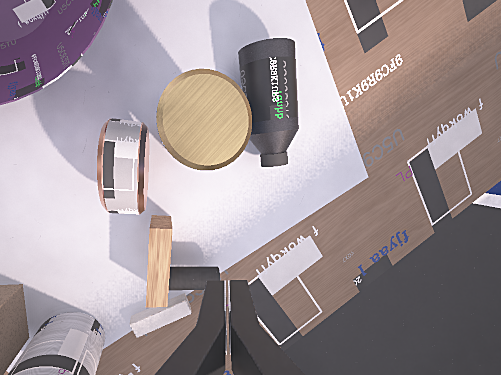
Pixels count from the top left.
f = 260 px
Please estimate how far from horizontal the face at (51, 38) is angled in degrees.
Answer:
46 deg
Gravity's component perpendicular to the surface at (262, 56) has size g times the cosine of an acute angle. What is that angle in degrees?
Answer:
30 deg
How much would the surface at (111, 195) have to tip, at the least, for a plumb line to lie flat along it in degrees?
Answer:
62 deg
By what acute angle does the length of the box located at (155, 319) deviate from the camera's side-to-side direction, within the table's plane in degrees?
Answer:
18 deg
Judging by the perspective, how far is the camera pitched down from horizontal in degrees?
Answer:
70 deg
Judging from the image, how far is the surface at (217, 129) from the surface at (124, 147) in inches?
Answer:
3 inches
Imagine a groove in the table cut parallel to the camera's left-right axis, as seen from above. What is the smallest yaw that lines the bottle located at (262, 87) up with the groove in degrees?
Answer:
84 deg
